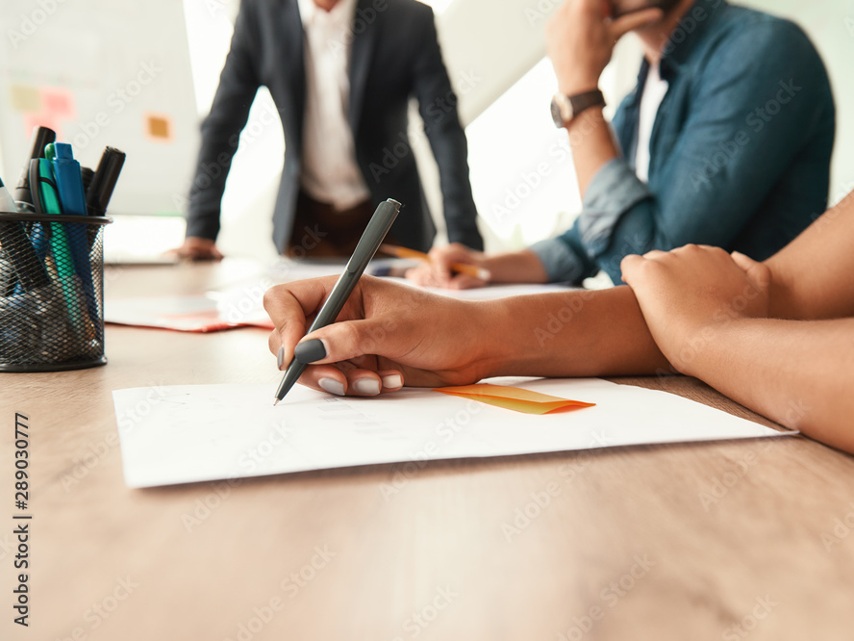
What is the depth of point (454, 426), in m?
0.33
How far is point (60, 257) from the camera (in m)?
0.46
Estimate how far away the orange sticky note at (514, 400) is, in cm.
40.8
